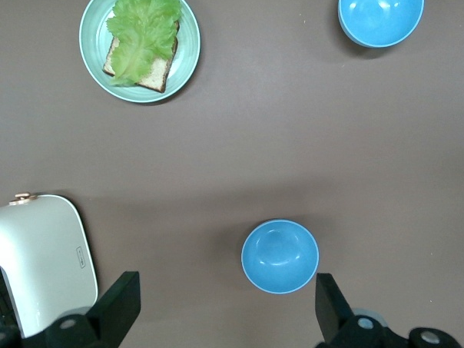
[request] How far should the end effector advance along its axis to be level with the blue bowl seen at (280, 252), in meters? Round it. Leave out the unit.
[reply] 0.39
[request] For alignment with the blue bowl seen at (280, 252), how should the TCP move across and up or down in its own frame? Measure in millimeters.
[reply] right: 71, then down: 133
